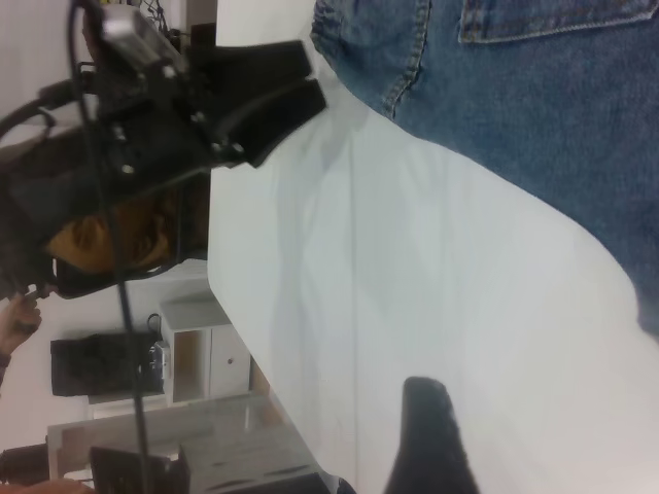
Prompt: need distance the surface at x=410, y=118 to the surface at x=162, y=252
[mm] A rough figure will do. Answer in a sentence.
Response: The surface at x=410, y=118 and the surface at x=162, y=252 are 1740 millimeters apart.

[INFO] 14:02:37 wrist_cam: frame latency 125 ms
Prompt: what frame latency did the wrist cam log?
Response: The wrist cam logged a frame latency of 125 ms.

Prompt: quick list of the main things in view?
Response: denim garment, table, robot arm, cable, cabinet

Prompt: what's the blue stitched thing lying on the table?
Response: a denim garment

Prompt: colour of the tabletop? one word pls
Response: White

